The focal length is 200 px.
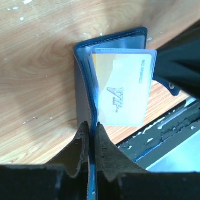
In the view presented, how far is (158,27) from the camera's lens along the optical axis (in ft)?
0.69

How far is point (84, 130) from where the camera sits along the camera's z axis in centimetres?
12.2

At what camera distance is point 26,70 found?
159 mm

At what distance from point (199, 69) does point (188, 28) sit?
0.105 ft

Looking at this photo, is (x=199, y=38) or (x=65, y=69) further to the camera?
(x=65, y=69)

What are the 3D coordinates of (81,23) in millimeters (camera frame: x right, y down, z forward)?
(-15, -61, 162)

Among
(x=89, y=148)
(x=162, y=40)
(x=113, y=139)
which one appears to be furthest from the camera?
(x=113, y=139)

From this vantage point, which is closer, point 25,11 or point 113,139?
point 25,11

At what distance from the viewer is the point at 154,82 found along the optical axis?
10.17 inches

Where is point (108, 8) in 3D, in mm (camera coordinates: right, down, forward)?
(7, -75, 168)

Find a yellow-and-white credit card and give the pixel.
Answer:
(124,87)

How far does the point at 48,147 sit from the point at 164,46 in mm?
155

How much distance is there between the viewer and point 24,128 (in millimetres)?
188

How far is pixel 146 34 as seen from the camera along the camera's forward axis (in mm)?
203

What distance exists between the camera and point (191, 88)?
0.17 meters

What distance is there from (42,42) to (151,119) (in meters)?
0.21

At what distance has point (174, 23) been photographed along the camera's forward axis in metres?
0.22

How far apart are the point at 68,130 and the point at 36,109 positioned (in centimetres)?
5.1
